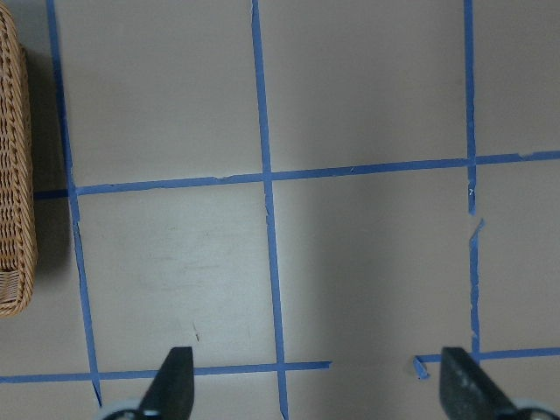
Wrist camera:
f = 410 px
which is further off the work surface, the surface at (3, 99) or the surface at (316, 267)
The surface at (3, 99).

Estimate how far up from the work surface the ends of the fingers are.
0.331 m.

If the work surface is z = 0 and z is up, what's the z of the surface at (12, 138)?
0.065 m.

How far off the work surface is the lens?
0.484 m.

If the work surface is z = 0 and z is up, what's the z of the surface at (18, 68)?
0.063 m.

